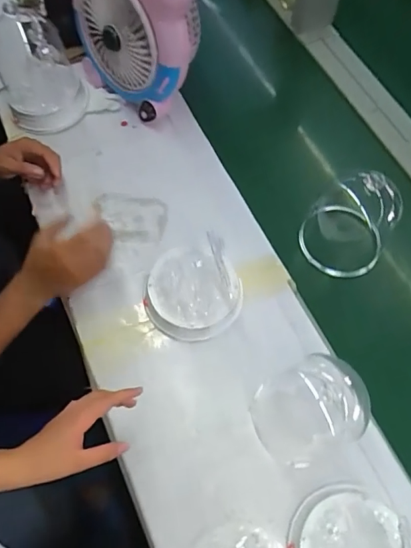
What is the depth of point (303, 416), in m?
0.54
